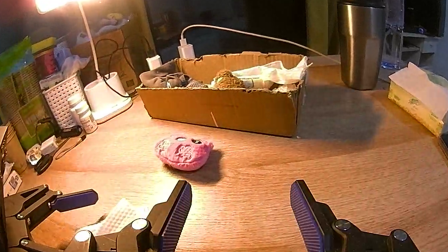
Estimate the camera's range to the lit desk lamp located at x=105, y=97.
A. 39 cm
B. 21 cm
Answer: A
is the pink toy located at x=183, y=153 thinner than 1.7 cm across
A. Yes
B. No
Answer: B
Which is the far one, the pink toy located at x=183, y=153 or the box located at x=220, y=108?
A. the box
B. the pink toy
Answer: A
